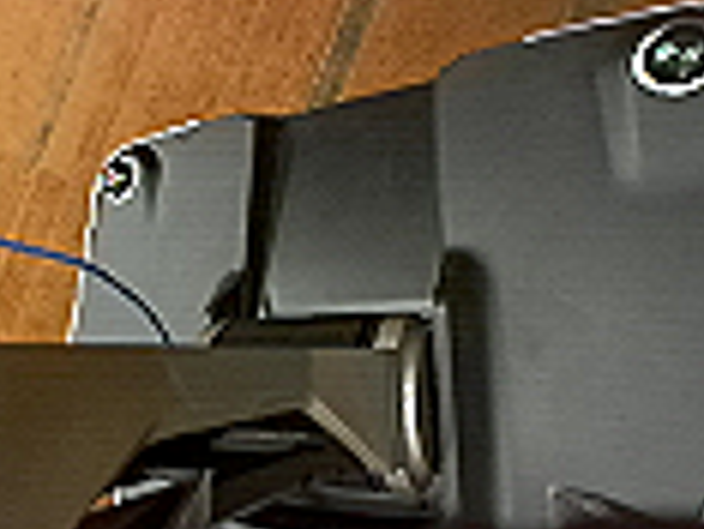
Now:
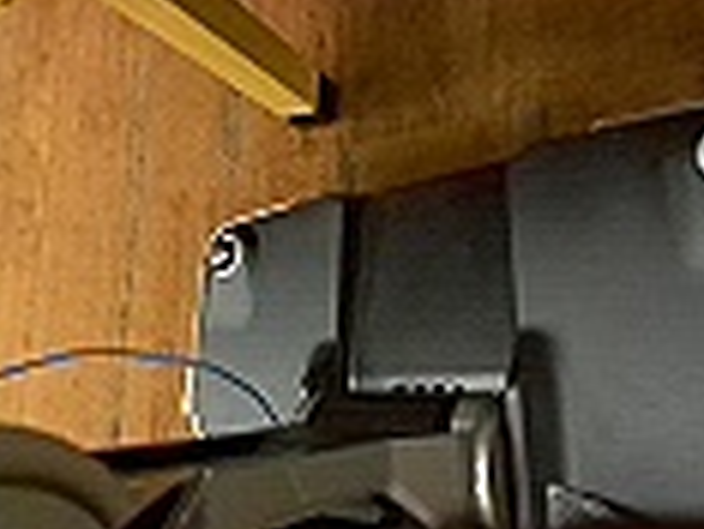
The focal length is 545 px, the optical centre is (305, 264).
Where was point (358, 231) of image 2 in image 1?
[272, 152]
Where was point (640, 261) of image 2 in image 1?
[573, 175]
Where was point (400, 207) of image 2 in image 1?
[319, 128]
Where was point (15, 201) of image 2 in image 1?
out of view
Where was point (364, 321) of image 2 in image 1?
[276, 250]
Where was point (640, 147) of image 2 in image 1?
[577, 56]
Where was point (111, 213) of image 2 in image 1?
out of view
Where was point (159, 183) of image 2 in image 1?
[46, 115]
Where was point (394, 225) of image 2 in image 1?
[312, 147]
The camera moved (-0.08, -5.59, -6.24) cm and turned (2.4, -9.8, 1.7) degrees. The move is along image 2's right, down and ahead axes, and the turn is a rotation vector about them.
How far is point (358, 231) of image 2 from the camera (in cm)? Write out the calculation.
Same point in image 1: (272, 152)
Lens distortion: small
With the camera's turn undone = (272, 152) rotated by (-2.4, 9.8, -1.7) degrees = (362, 175)
Disparity in y = 175 - 231 = -56 px
Pixels from centre = 175 - 264 = -89 px
Depth = (focal length × move down - pixels from centre × move ahead) / disparity = (545 × (-5.59) - (-89) × (-6.24)) / (-56) = (-3046.55 - 555.36) / (-56) = -3601.91 / (-56) = 64.3 cm
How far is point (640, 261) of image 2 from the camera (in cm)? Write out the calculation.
Same point in image 1: (573, 175)
Lens distortion: small
With the camera's turn undone = (573, 175) rotated by (-2.4, 9.8, -1.7) degrees = (695, 180)
Disparity in y = 180 - 261 = -81 px
Pixels from centre = 180 - 264 = -84 px
Depth = (focal length × move down - pixels from centre × move ahead) / disparity = (545 × (-5.59) - (-84) × (-6.24)) / (-81) = (-3046.55 - 524.16) / (-81) = -3570.71 / (-81) = 44.1 cm
